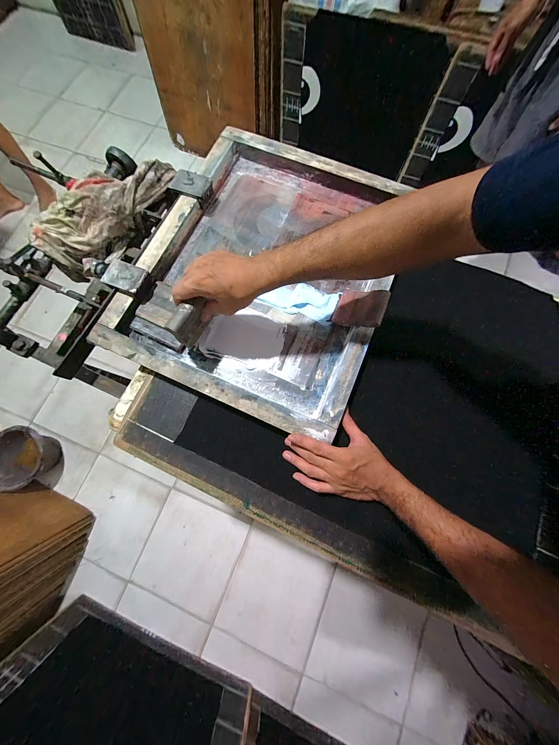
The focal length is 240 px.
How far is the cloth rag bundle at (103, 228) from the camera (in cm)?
51.7
